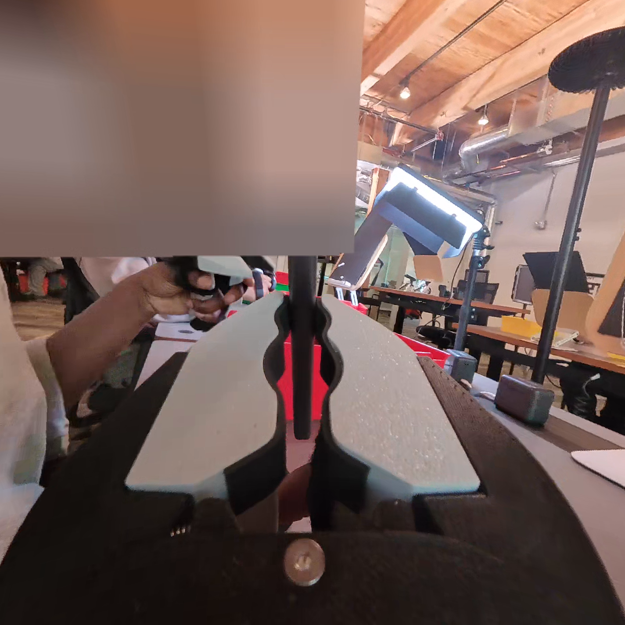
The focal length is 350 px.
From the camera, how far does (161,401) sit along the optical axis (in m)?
0.079

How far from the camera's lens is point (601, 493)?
391mm

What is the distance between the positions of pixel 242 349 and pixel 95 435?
3.9 centimetres

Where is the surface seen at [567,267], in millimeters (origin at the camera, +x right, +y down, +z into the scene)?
(1071, -183, 1529)

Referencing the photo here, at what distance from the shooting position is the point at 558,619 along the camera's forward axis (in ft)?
0.148

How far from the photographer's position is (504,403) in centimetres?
61.6

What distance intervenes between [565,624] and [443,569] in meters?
0.015

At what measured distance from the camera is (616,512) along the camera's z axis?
35.4 cm

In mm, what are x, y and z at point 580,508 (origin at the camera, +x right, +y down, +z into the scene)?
(262, 193, 351)

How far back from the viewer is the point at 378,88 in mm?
4768

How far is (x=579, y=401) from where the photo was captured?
1688 mm

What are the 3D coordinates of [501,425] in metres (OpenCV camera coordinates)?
(0.040, 0.025, 0.077)

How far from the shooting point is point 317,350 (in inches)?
16.53

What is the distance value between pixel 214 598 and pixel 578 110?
4.283m

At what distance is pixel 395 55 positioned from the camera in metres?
3.501

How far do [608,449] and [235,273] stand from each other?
590 mm
